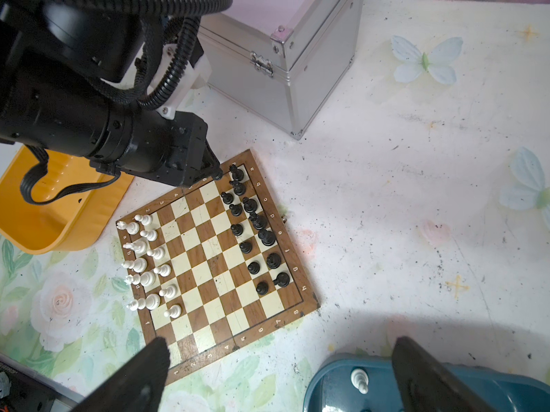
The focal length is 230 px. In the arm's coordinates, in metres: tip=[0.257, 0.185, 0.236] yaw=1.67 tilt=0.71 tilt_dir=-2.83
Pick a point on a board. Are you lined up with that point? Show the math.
Board: at (229, 316)
Going straight down, the gripper lands at: (307, 298)
Error right in the image ~ -0.105 m
Error up in the image ~ -0.022 m
Image right, in the arm's axes = (cos(yaw), sin(yaw)) = (cos(1.67), sin(1.67)) = (-0.099, 0.995)
Image up, in the arm's axes = (-sin(yaw), cos(yaw)) = (-0.995, -0.099)
Move = error right * image right + error up * image up = -0.105 * (-0.099, 0.995) + (-0.022) * (-0.995, -0.099) = (0.032, -0.102) m
New position = tip + move = (0.257, 0.185) + (0.032, -0.102) = (0.289, 0.083) m
Length of the move = sqrt(0.032**2 + (-0.102)**2) = 0.107 m
Lined up (within 0.02 m)? 0.107 >= 0.02, so no
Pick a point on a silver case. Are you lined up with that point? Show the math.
Silver case: at (281, 80)
Going straight down, the gripper lands at: (307, 298)
Error right in the image ~ -0.017 m
Error up in the image ~ 0.226 m
Image right, in the arm's axes = (cos(yaw), sin(yaw)) = (cos(1.67), sin(1.67)) = (-0.099, 0.995)
Image up, in the arm's axes = (-sin(yaw), cos(yaw)) = (-0.995, -0.099)
Move = error right * image right + error up * image up = -0.017 * (-0.099, 0.995) + 0.226 * (-0.995, -0.099) = (-0.223, -0.039) m
New position = tip + move = (0.257, 0.185) + (-0.223, -0.039) = (0.034, 0.146) m
Length of the move = sqrt((-0.223)**2 + (-0.039)**2) = 0.226 m
Lined up (within 0.02 m)? 0.226 >= 0.02, so no
